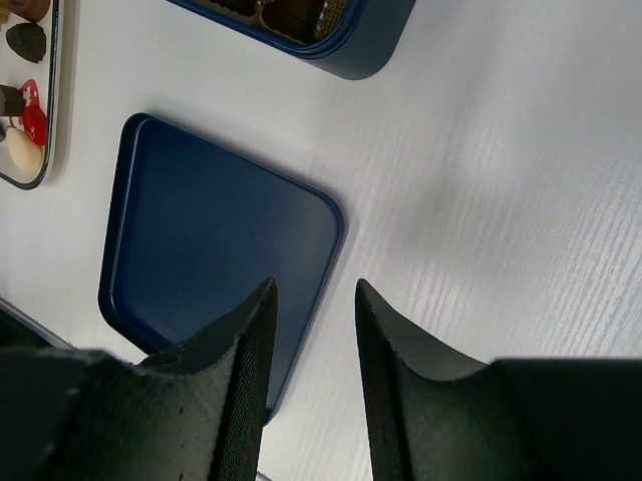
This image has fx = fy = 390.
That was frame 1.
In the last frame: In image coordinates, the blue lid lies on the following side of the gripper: left.
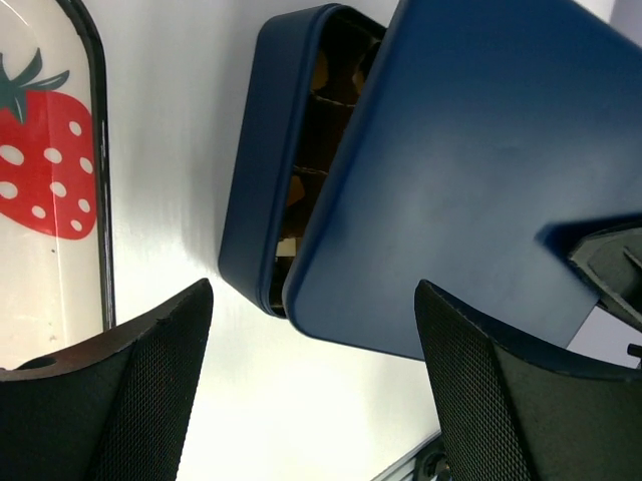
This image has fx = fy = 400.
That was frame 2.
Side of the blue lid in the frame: right.
